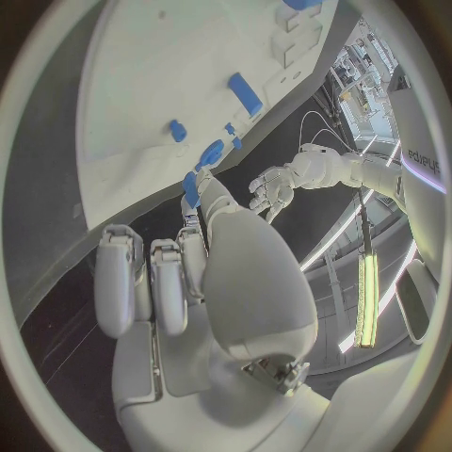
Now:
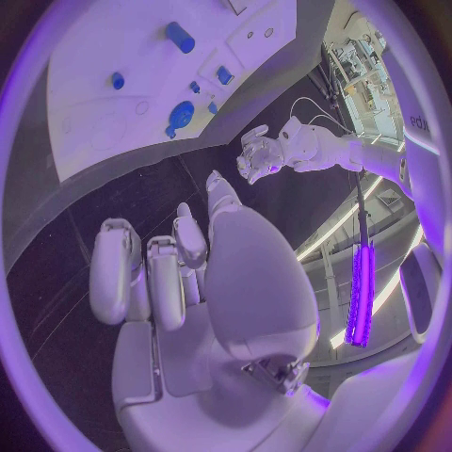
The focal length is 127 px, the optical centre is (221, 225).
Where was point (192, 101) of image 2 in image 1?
[223, 139]
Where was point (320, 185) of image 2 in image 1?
[323, 198]
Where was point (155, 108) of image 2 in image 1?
[193, 150]
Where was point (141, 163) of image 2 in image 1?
[167, 197]
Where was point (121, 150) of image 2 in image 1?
[153, 191]
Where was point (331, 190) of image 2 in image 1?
[334, 201]
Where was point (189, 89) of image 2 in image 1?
[224, 130]
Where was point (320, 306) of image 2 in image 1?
[326, 311]
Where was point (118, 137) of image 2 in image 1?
[154, 180]
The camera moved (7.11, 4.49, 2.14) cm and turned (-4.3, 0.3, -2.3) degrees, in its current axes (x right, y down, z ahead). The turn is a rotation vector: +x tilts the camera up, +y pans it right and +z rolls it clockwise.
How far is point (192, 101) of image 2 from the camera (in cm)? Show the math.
Same point in image 1: (223, 139)
Lens distortion: too large to triangulate
Estimated depth: about 22.0 cm
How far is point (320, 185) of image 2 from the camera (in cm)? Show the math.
Same point in image 1: (323, 198)
Lens distortion: too large to triangulate
Estimated depth: about 90.3 cm
